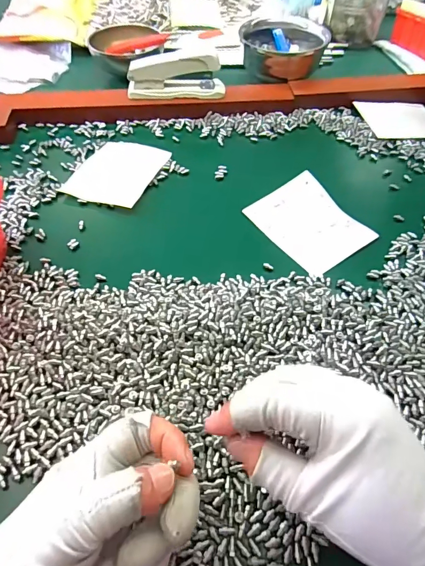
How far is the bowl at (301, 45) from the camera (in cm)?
55.6
